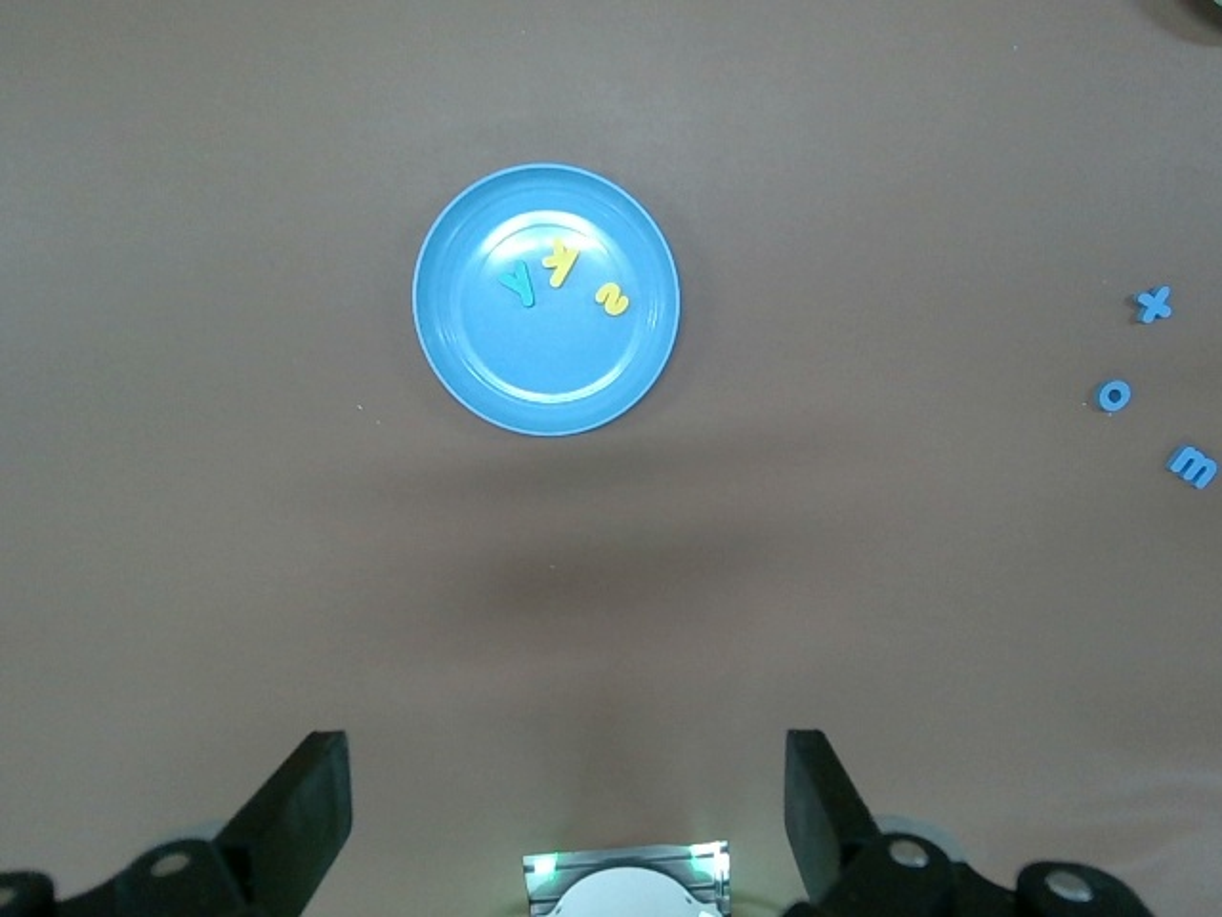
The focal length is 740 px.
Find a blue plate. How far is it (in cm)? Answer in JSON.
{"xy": [545, 291], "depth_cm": 56.1}
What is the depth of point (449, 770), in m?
0.67
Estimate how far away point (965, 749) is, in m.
0.67
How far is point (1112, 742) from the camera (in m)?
0.68
